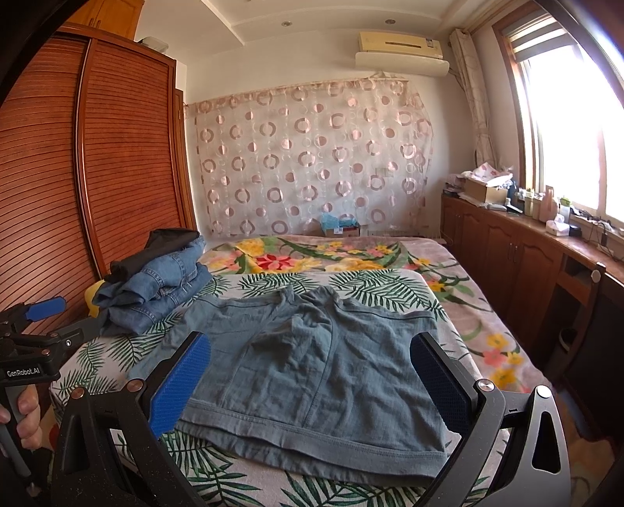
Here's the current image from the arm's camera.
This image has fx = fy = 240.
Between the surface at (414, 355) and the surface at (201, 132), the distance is 8.4 ft.
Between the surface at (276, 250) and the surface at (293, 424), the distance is 4.2 ft.
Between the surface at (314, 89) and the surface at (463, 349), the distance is 7.4 ft.
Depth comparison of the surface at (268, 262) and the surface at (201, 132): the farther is the surface at (201, 132).
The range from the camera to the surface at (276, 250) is 4.7 ft.
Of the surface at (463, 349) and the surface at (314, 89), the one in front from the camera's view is the surface at (463, 349).
